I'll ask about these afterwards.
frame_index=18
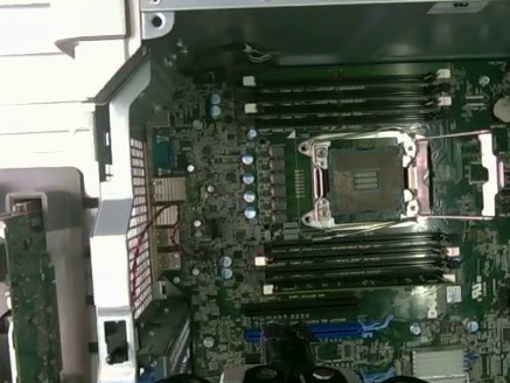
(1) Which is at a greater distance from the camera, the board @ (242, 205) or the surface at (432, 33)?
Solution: The board @ (242, 205).
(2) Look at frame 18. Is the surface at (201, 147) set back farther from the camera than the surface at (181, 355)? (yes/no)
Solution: Yes.
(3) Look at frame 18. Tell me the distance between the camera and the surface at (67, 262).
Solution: Roughly 14.6 inches.
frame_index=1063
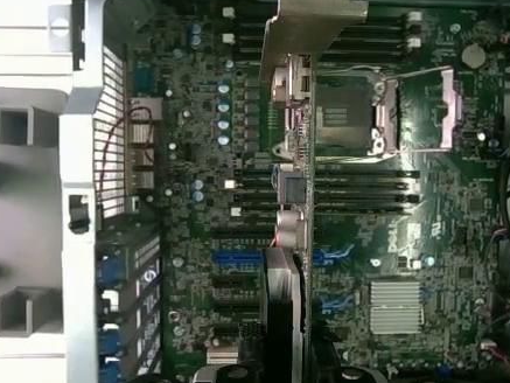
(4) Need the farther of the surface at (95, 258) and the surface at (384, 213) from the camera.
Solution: The surface at (384, 213).
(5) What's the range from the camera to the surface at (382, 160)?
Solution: Roughly 14.9 inches.
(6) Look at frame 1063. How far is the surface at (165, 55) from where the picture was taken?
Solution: Roughly 14.8 inches.
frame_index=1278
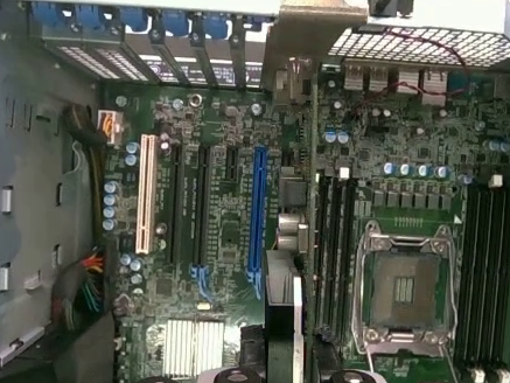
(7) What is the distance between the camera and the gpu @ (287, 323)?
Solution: Roughly 5.2 inches.
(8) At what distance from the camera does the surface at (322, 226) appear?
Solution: Roughly 13.6 inches.
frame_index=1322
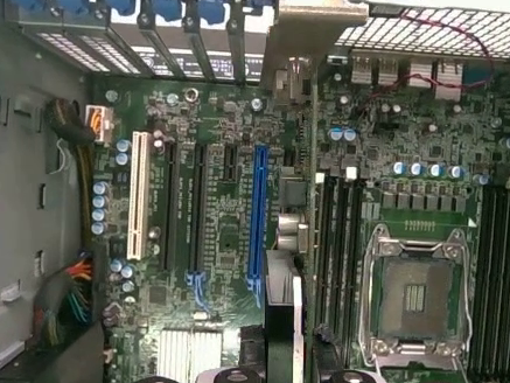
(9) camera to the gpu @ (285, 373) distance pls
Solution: Roughly 5.1 inches.
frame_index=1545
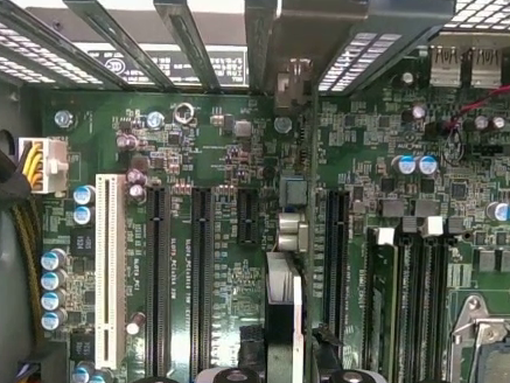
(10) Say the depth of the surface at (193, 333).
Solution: Roughly 8.4 inches.
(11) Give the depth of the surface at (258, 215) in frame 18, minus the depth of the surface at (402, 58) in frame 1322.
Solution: 2.7 inches.
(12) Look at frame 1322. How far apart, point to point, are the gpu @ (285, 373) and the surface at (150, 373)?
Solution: Roughly 8.9 inches.
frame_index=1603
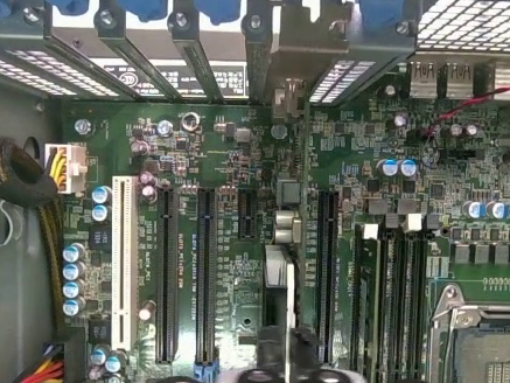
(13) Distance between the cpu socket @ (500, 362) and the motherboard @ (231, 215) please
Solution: Roughly 6.4 inches.
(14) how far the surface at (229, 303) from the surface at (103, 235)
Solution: Roughly 2.9 inches.
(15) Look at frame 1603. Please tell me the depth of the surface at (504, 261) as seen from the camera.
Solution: Roughly 9.2 inches.
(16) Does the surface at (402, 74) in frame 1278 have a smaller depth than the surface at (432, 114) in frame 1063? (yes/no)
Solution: Yes.
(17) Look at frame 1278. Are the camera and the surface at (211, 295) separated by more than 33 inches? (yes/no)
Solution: No.
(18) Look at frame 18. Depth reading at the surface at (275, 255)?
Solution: Roughly 13.9 inches.
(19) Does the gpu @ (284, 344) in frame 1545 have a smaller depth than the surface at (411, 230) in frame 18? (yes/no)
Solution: Yes.
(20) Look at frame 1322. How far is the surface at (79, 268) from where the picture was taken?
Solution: Roughly 11.4 inches.
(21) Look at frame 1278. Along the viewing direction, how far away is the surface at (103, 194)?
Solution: Roughly 13.5 inches.
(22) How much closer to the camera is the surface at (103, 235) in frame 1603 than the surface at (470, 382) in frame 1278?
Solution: 4.4 inches.
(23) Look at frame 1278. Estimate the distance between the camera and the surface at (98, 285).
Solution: Roughly 12.6 inches.
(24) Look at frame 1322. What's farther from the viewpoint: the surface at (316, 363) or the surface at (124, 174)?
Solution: The surface at (124, 174).
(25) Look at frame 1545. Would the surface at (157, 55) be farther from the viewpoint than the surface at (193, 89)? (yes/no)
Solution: No.
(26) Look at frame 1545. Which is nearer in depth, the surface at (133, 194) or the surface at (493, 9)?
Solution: The surface at (493, 9).
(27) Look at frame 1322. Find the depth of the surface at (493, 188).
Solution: Roughly 12.6 inches.
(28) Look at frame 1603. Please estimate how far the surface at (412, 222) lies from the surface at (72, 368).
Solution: Roughly 7.0 inches.
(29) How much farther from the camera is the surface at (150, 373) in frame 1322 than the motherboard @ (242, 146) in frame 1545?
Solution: 4.4 inches.
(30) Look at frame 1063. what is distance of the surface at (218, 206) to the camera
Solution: Roughly 14.9 inches.
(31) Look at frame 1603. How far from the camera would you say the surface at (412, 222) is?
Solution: Roughly 8.7 inches.
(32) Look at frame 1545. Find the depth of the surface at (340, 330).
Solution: Roughly 8.3 inches.
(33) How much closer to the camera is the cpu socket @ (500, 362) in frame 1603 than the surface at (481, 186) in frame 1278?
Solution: 4.1 inches.
